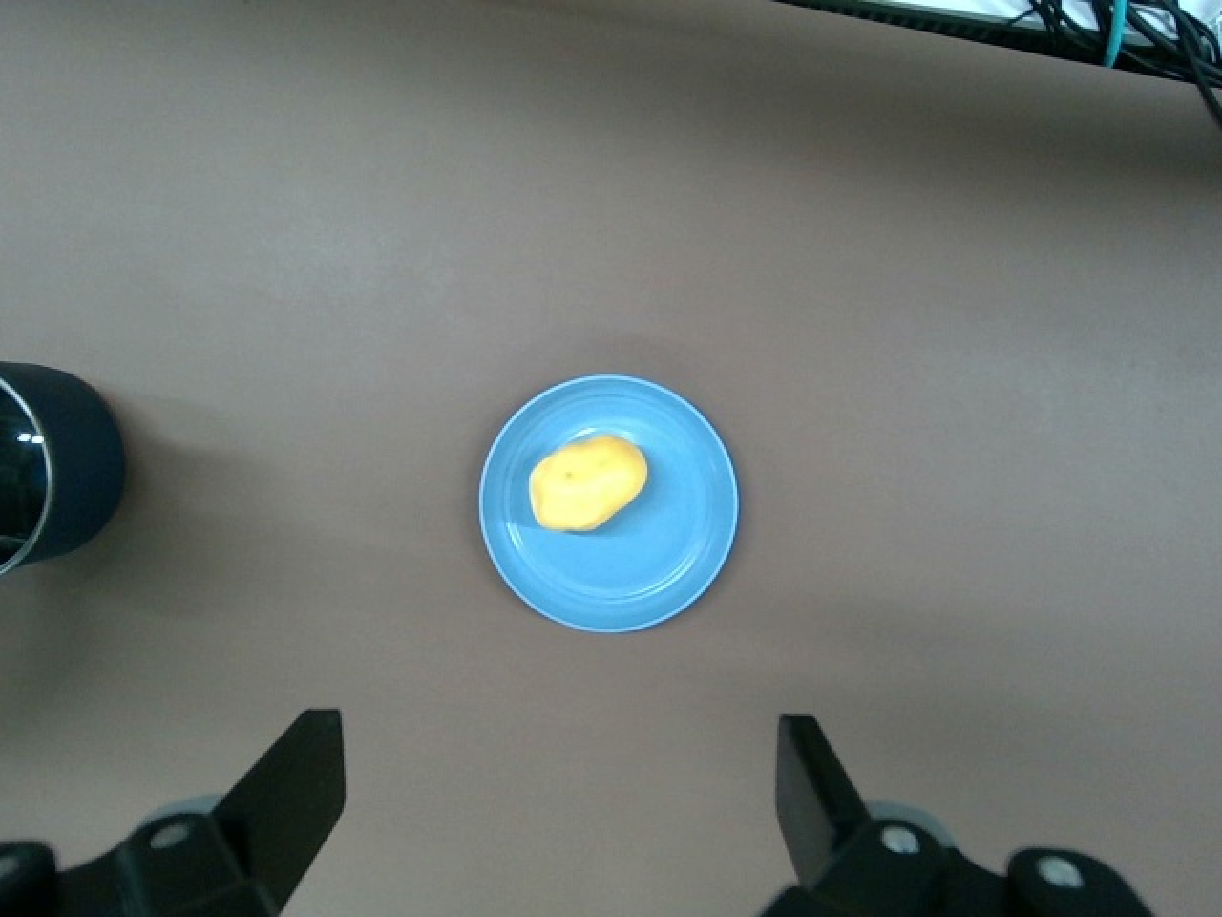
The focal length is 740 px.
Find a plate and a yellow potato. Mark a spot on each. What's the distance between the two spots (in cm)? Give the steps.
Plate: at (617, 577), depth ≈ 58.9 cm
Yellow potato: at (592, 478), depth ≈ 53.9 cm
Offset across the image ≈ 8.2 cm
Depth offset = 58.9 - 53.9 = 5.0 cm
Straight-line distance = √(offset across the image² + depth offset²) = √(8.2² + 5.0²) = 9.6 cm
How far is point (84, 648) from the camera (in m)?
0.615
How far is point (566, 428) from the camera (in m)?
0.580
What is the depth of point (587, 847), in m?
0.613
